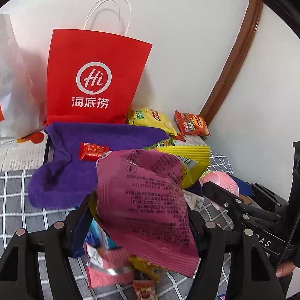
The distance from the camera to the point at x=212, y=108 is 665 mm.
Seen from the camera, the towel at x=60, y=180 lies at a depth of 225 mm.
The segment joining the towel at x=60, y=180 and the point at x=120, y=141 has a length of 193 mm.
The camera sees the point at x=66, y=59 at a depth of 218 mm.
